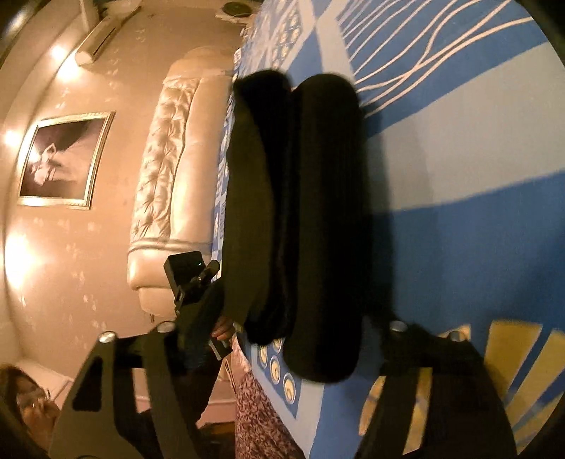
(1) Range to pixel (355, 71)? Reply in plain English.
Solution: Looking through the camera, pixel (355, 71) is about 4.8 in away.
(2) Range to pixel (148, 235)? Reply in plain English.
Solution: Looking through the camera, pixel (148, 235) is about 43.2 in away.
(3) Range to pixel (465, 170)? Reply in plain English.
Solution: Looking through the camera, pixel (465, 170) is about 2.4 in away.
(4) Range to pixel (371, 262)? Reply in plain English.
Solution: Looking through the camera, pixel (371, 262) is about 4.4 in away.
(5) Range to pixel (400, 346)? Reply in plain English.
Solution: Looking through the camera, pixel (400, 346) is about 2.6 in away.
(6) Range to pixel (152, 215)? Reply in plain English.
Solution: Looking through the camera, pixel (152, 215) is about 44.1 in away.
